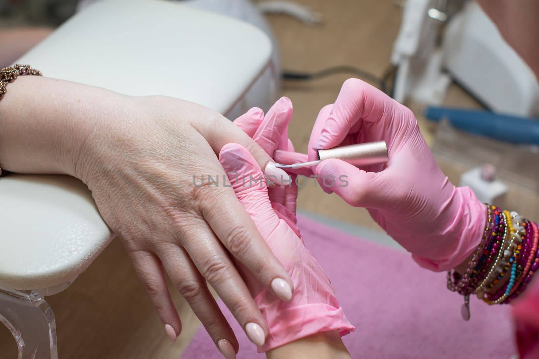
With the gripper opened to 30 mm, will the nail polish brush located at (349, 155) fit between the fingers? Answer yes or no.
yes

what length is the nail polish brush located at (349, 155)
Use mm. Answer in a sentence.
That's around 90 mm.

Judging from the image, how far is the nail polish brush located at (349, 155) from the pink latex glove located at (282, 237)? Use mm. Tell me briefly.
roughly 86 mm

